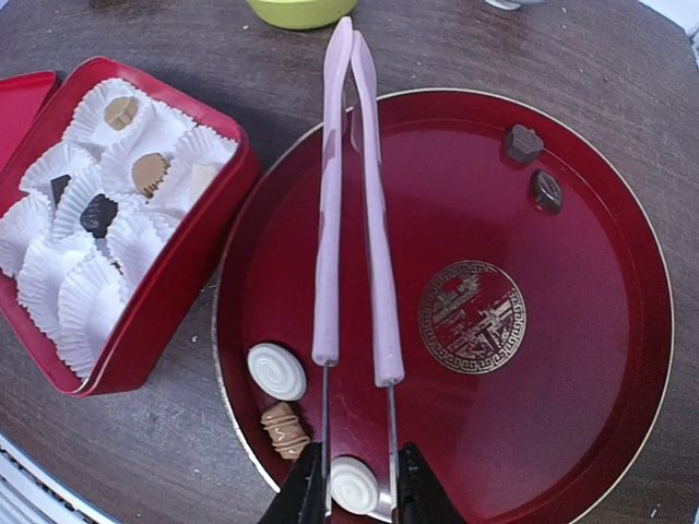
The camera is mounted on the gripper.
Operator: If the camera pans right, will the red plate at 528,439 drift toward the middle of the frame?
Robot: Yes
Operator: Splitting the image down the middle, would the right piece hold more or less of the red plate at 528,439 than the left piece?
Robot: More
